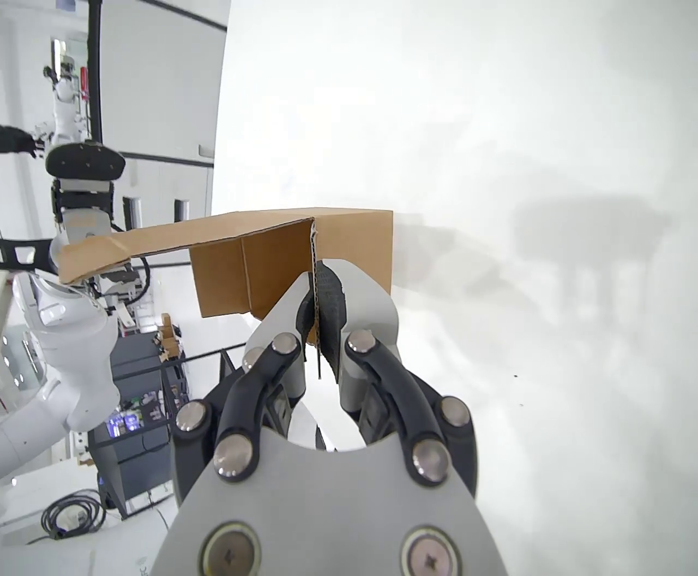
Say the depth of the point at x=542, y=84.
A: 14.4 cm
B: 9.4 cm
A
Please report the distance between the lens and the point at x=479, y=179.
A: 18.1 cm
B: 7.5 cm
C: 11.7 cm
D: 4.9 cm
A
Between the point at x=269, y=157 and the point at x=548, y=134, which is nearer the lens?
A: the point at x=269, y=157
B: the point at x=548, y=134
B
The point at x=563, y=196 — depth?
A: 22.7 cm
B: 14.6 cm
B
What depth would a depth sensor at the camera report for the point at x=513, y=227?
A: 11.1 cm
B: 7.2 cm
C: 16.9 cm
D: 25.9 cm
C
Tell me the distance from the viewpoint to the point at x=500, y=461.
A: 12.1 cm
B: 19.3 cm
B
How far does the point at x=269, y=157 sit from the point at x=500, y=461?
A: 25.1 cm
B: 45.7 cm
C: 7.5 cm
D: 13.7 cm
B
